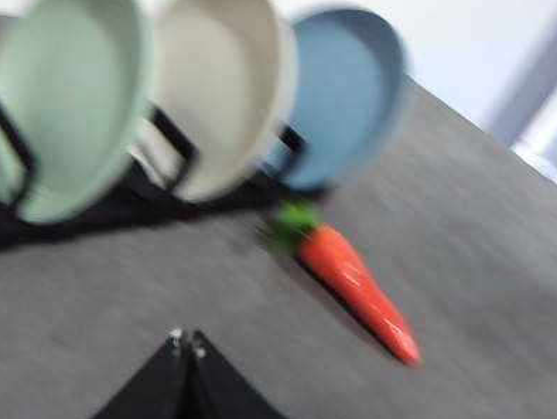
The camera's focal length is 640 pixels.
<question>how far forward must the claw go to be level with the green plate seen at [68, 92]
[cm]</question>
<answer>41.4 cm.</answer>
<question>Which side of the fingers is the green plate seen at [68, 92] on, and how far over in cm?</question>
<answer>Left: 9.7 cm.</answer>
